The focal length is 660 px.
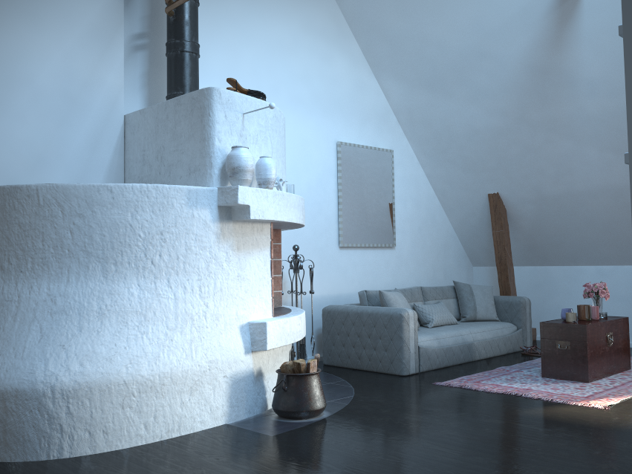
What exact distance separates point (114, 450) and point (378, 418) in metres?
1.71

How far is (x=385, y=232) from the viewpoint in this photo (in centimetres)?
789

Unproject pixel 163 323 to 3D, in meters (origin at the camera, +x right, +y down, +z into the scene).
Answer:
(-0.96, 0.55, 4.19)

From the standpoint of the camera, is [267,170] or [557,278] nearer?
[267,170]

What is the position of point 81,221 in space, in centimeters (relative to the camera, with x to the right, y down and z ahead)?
(-148, -10, 415)

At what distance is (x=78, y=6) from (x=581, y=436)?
15.6 feet

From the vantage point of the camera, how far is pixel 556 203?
769 cm

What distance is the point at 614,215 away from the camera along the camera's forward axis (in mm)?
7360

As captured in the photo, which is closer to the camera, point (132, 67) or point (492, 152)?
point (132, 67)

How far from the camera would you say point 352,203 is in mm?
7510

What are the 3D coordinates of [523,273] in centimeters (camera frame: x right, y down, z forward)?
(273, 48, 868)

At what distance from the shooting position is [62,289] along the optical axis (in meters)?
4.07

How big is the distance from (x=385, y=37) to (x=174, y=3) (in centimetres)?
293

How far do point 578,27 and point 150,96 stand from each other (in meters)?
4.03

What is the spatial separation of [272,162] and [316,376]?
155 centimetres

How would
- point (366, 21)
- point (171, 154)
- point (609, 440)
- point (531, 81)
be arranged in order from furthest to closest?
point (366, 21) → point (531, 81) → point (171, 154) → point (609, 440)

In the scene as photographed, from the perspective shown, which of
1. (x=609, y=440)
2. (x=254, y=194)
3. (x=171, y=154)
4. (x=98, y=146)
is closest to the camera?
(x=609, y=440)

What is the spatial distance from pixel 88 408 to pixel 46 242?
1081mm

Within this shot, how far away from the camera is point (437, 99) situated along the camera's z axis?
25.1 ft

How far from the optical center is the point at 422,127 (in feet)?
26.4

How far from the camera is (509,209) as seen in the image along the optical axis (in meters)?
8.15

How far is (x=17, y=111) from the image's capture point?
4.82 metres

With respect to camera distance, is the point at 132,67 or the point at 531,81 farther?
the point at 531,81
